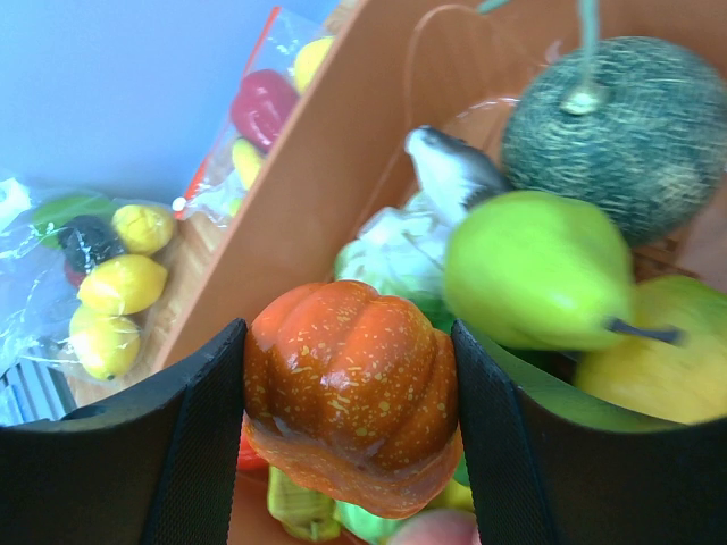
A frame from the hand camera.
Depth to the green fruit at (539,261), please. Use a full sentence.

Judging by eye, the green fruit at (539,261) is 16.0 cm from the camera.

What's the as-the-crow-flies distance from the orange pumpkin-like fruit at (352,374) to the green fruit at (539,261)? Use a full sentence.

Taking depth into account, the orange pumpkin-like fruit at (352,374) and the green fruit at (539,261) are 9.2 cm apart.

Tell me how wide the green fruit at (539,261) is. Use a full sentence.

A gripper closing on the green fruit at (539,261) needs an opening of about 7.1 cm.

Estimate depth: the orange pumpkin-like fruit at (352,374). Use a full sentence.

The orange pumpkin-like fruit at (352,374) sits 10.4 cm from the camera.

